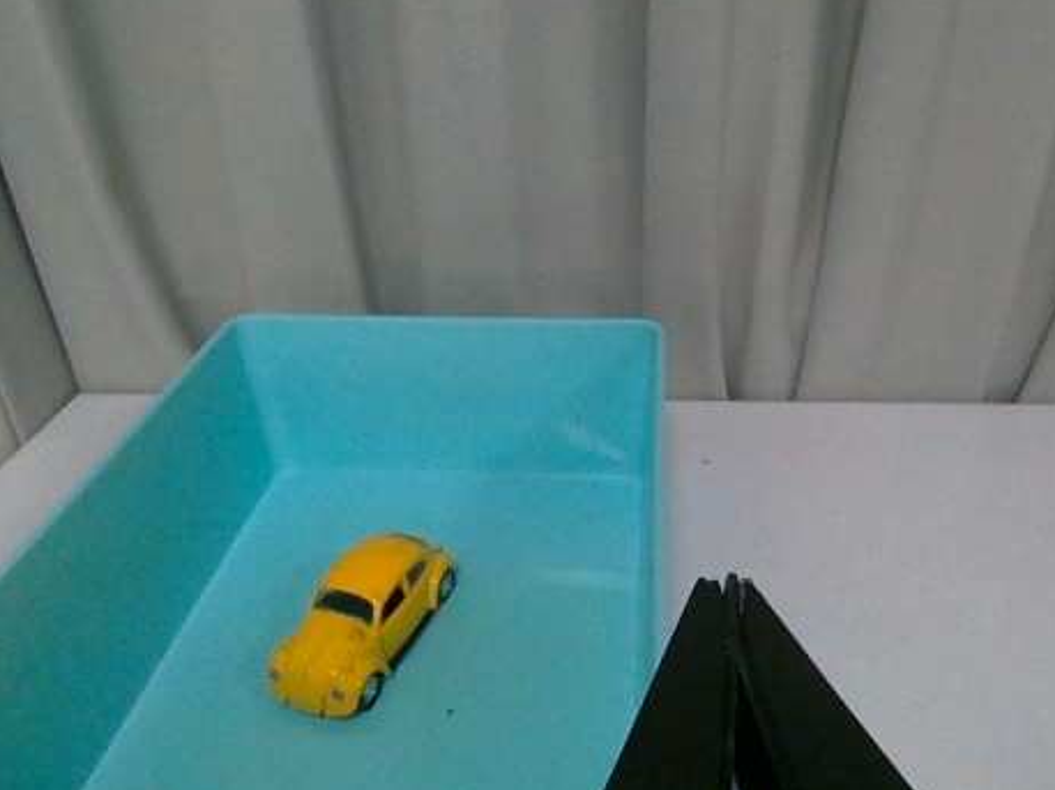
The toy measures 46 mm across.
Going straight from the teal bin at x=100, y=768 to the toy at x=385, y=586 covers 134 mm.
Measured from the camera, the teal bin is 375 mm away.
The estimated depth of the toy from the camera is 410 mm.
